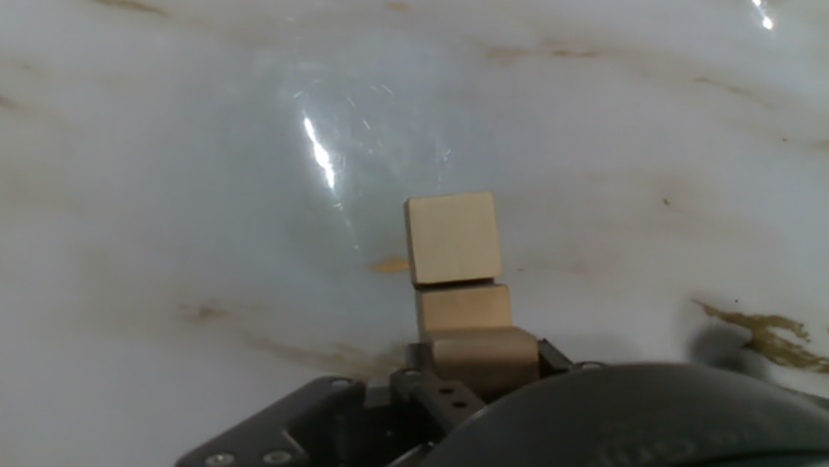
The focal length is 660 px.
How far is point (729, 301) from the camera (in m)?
0.252
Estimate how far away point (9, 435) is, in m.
0.251
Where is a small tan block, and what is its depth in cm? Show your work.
Pixel: (454, 248)
Edges: (408, 242), (497, 233)
Span in pixels = √((497 − 408)² + (242 − 233)²) = 89 px
Actual span ≈ 3.1 cm
Depth = focal length × actual span / span in pixels = 660 × 3.1 / 89 = 23.0 cm
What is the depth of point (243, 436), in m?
0.109
